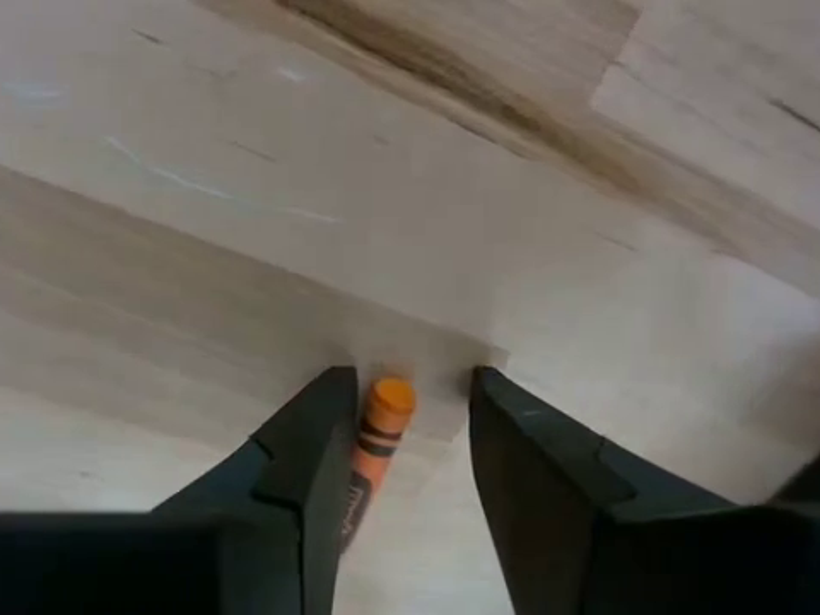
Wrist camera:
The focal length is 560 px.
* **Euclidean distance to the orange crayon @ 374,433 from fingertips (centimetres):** 1.1
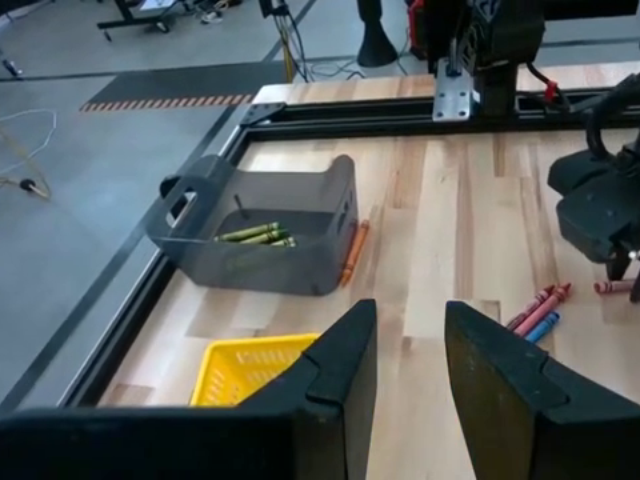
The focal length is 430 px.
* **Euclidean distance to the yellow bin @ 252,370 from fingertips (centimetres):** 29.1
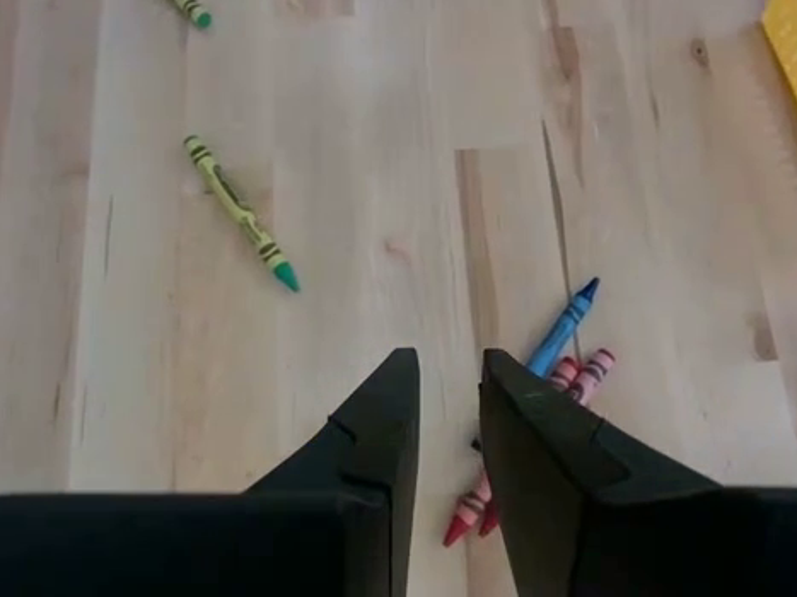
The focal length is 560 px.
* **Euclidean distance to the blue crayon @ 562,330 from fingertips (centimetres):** 14.1
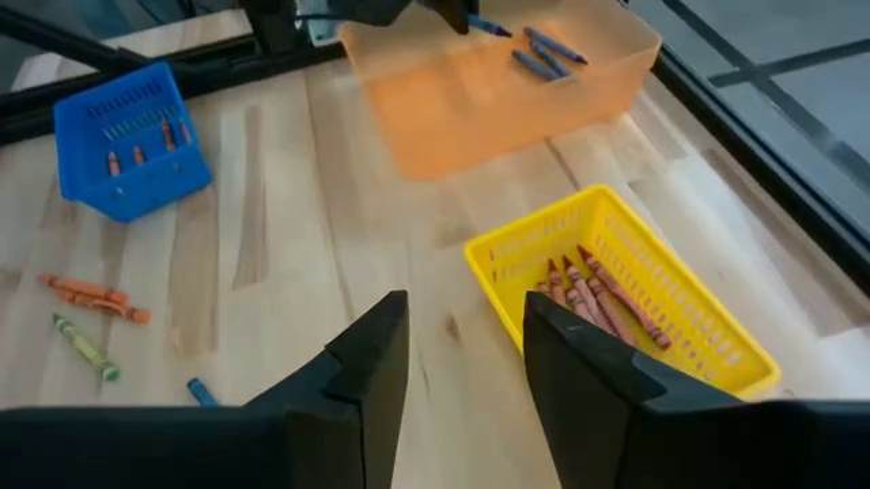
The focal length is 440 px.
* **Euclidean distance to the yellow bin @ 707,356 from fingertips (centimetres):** 22.4
